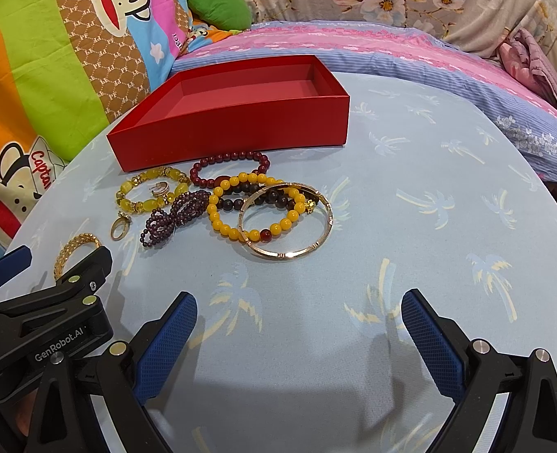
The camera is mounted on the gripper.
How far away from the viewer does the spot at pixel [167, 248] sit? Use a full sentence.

From the viewpoint of this photo, the spot at pixel [167, 248] is 16.8 cm away.

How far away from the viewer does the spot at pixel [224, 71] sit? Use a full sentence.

From the viewpoint of this photo, the spot at pixel [224, 71] is 36.6 cm away.

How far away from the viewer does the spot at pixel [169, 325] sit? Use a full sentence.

From the viewpoint of this photo, the spot at pixel [169, 325] is 8.7 cm away.

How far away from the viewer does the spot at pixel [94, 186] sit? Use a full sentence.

From the viewpoint of this photo, the spot at pixel [94, 186] is 23.7 cm away.

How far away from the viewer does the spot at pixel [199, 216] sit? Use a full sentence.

From the viewpoint of this photo, the spot at pixel [199, 216] is 18.7 cm away.

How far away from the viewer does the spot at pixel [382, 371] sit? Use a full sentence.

From the viewpoint of this photo, the spot at pixel [382, 371] is 10.3 cm away.

